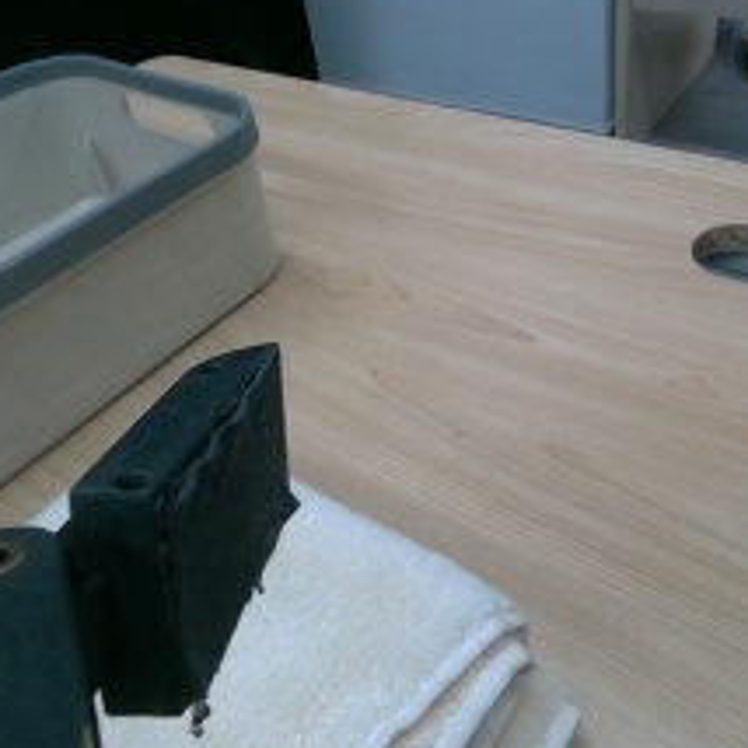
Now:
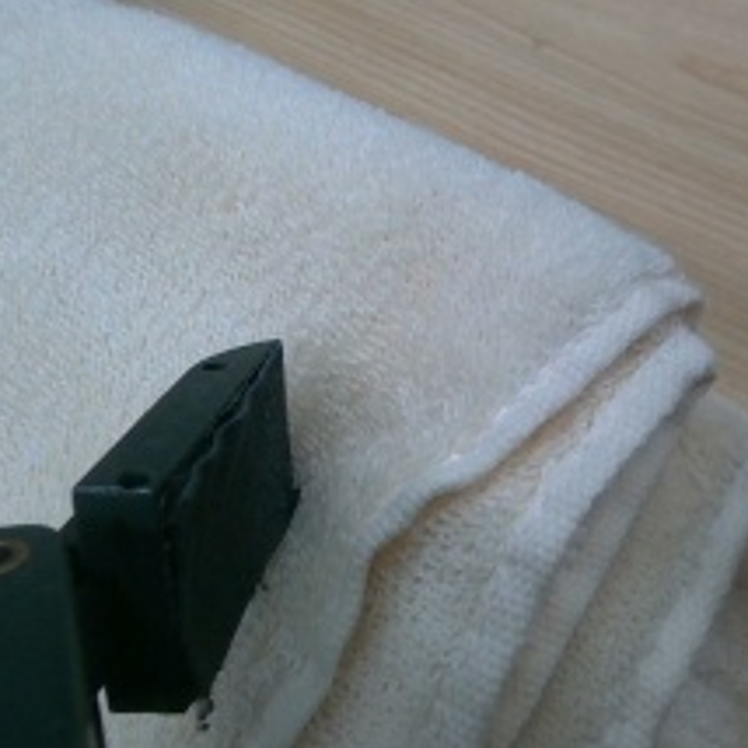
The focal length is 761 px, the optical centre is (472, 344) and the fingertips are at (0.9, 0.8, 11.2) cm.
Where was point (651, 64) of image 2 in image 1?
[527, 449]
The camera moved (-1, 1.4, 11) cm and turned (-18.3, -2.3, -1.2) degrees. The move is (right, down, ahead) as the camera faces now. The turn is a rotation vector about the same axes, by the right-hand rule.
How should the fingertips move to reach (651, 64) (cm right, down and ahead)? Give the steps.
Match in image 1: (527, 449)
Lens distortion: small
Without the rotation = (527, 449) rotated by (18.3, 2.3, 1.2) degrees = (559, 205)
Shift in y = 205 - 64 = 141 px
Pixels from centre = 205 - 344 = -139 px
Depth = (focal length * move down - pixels from centre * move ahead) / shift = (761 * 1.4 - (-139) * 11) / 141 = (1065.4 - (-1529)) / 141 = 2594.4 / 141 = 18.4 cm
Right of the camera = (x - centre x) * depth / focal length = (651 - 472) * 18.4 / 761 = 4.3 cm
Down from the camera = (y - centre y) * depth / focal length = (64 - 344) * 18.4 / 761 = -6.8 cm
Offset = (right, down, depth) - fingertips = (4.3, -6.8, 18.4) - (0.9, 0.8, 11.2) = (3.4, -7.6, 7.2) cm
Between the fingers? no
